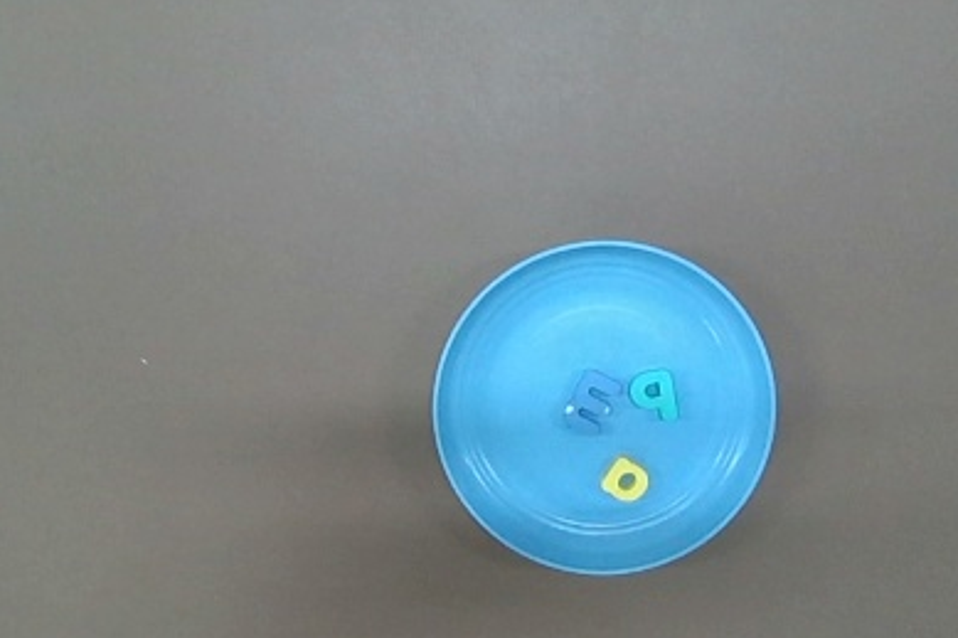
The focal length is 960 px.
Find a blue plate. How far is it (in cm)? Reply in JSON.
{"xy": [607, 378], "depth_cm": 56.6}
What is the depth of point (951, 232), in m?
0.551
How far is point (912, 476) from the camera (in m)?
0.573
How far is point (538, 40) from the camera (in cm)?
54.6
